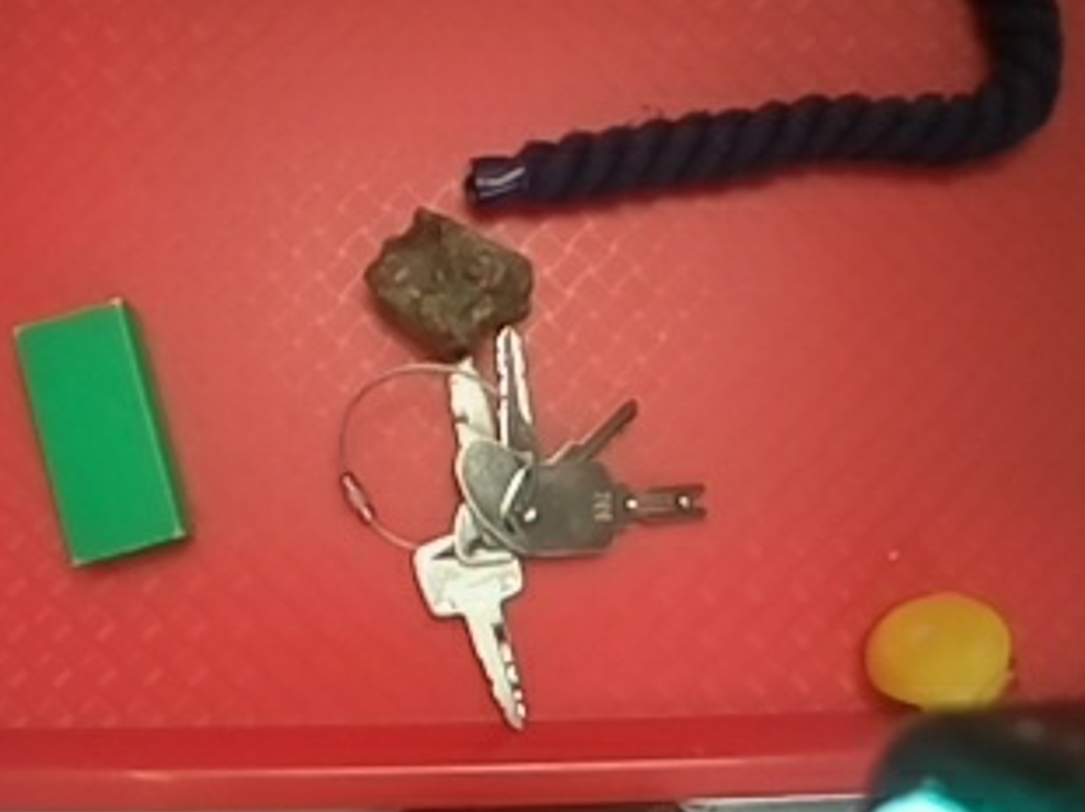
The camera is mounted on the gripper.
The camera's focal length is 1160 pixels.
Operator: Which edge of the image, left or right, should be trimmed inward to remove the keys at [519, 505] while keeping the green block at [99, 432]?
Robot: right
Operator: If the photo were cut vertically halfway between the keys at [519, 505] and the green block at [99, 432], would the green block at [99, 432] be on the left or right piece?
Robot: left
